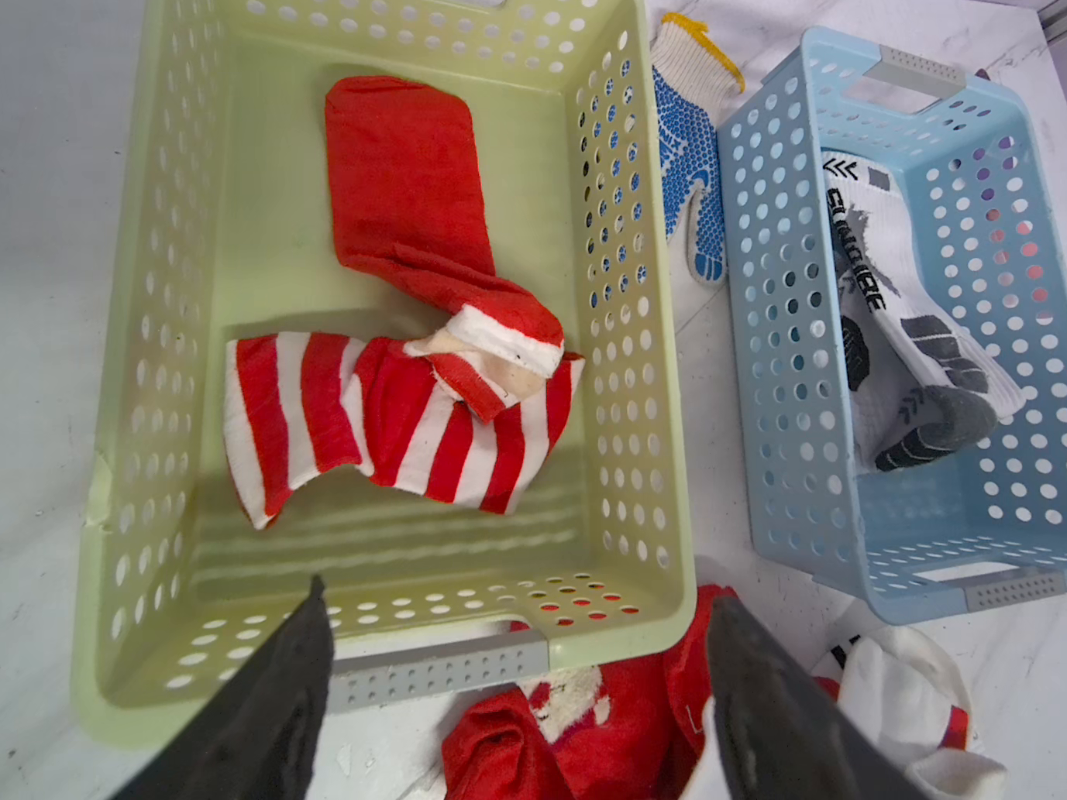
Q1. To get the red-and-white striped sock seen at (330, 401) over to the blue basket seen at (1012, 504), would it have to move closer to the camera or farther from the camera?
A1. farther

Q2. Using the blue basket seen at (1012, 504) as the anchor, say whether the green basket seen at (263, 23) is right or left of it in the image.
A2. left

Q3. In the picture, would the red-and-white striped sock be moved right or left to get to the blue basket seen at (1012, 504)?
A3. right

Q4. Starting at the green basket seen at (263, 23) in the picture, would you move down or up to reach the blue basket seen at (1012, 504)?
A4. down

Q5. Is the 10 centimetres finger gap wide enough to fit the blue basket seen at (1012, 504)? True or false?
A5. false

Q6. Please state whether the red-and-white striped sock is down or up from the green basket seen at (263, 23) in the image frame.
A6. down

